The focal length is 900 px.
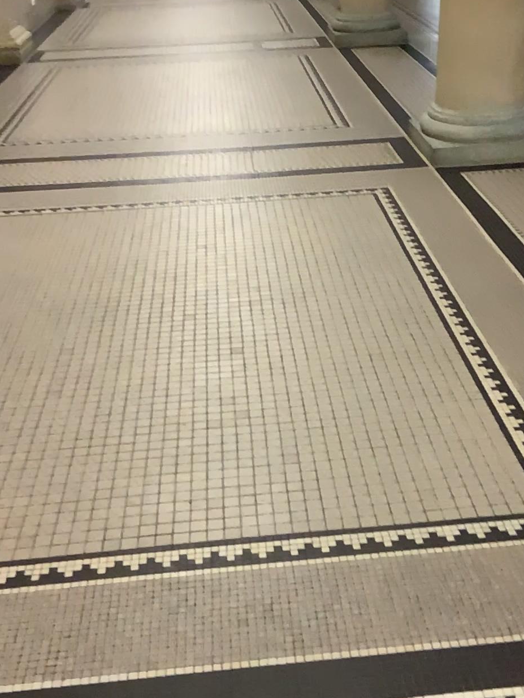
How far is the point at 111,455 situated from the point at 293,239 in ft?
5.84

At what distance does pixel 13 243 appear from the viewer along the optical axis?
431cm

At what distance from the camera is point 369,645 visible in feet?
6.42

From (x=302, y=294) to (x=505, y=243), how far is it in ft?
3.35

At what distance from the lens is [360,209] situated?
14.6 feet

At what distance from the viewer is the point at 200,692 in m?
1.87

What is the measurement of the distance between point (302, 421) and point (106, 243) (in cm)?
183

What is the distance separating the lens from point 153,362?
10.4ft

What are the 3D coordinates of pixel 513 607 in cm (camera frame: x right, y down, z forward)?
(57, 59, 202)

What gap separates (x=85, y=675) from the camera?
76.3 inches

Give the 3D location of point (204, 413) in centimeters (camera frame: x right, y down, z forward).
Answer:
(-18, 20, 286)

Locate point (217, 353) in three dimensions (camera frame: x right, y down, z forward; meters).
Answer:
(-0.16, 0.02, 3.20)

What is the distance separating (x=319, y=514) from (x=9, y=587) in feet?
2.59

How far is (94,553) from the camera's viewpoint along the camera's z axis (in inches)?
90.2

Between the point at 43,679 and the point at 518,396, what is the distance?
1651 millimetres

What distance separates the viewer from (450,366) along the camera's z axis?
3023mm

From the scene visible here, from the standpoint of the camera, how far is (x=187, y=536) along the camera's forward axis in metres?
2.33
